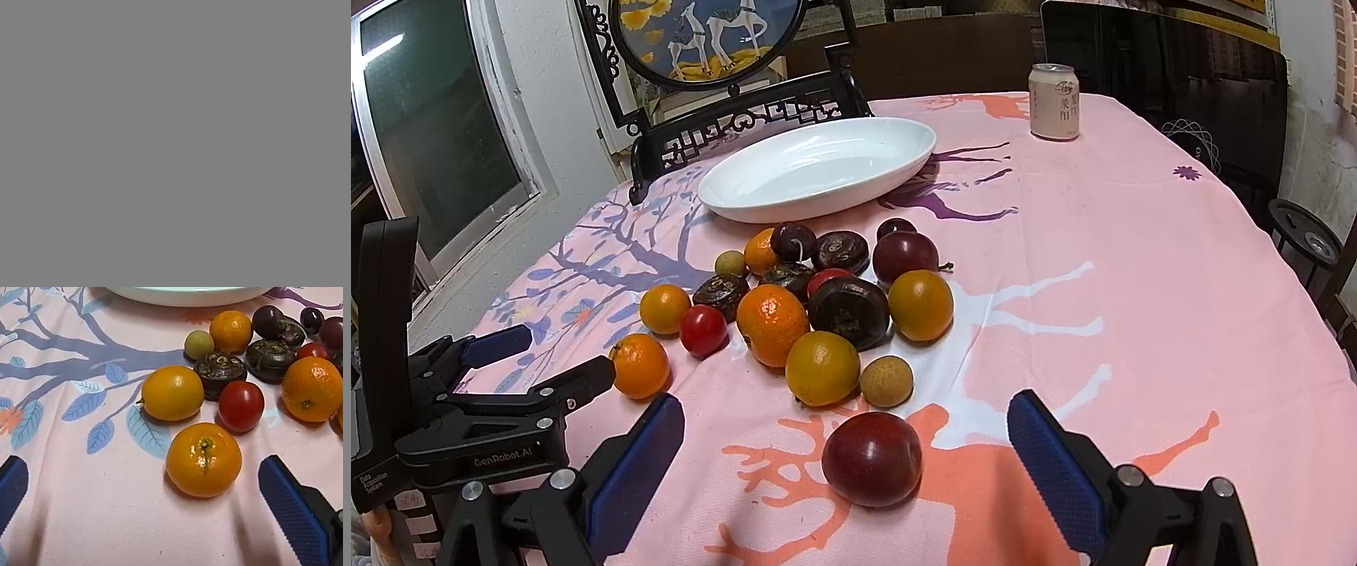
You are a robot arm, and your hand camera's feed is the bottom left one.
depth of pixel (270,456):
4.5 in
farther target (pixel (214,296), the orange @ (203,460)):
Pixel (214,296)
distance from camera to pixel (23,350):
9.4 in
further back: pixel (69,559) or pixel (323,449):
Pixel (323,449)
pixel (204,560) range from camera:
5.4 in
